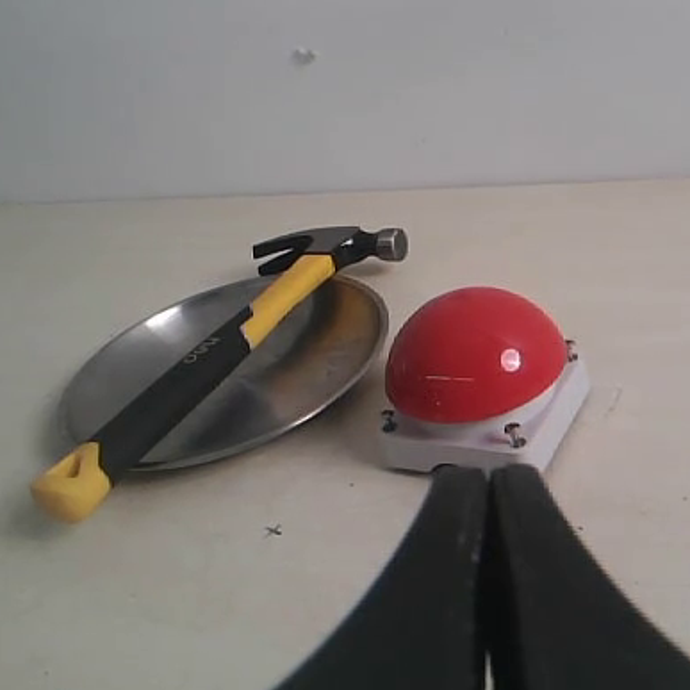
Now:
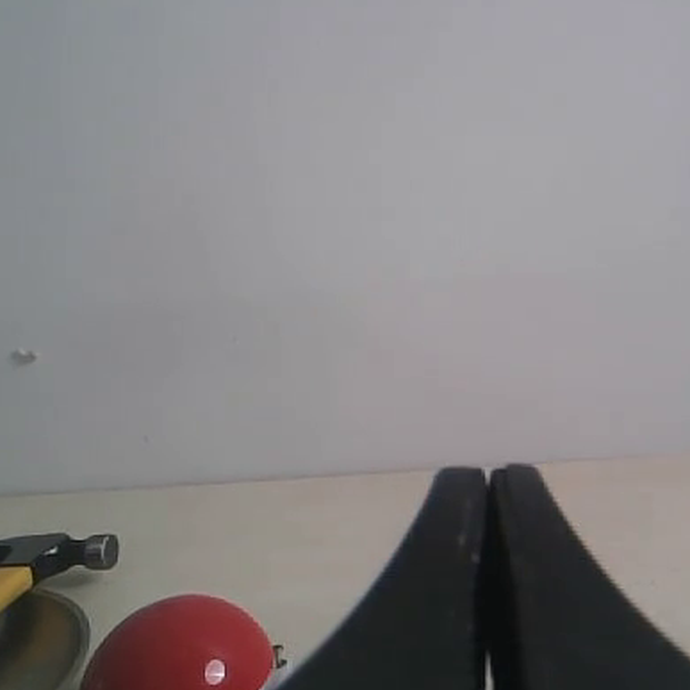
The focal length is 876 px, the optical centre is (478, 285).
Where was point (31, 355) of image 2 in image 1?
[310, 54]
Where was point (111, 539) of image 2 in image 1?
[399, 233]
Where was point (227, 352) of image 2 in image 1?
[498, 46]
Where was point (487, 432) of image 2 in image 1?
out of view
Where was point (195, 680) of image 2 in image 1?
[492, 366]
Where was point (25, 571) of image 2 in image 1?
[327, 259]
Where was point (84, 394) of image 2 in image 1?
[362, 94]
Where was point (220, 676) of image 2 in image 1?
[515, 364]
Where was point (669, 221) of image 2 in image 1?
out of view
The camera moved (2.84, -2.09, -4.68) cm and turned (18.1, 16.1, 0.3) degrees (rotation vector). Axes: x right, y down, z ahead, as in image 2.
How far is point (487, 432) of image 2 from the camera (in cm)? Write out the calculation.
Same point in image 1: out of view, so can't triangulate
Depth ≈ 71.9 cm
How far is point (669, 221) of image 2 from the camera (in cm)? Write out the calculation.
Same point in image 1: out of view, so can't triangulate
Depth ≈ 65.7 cm
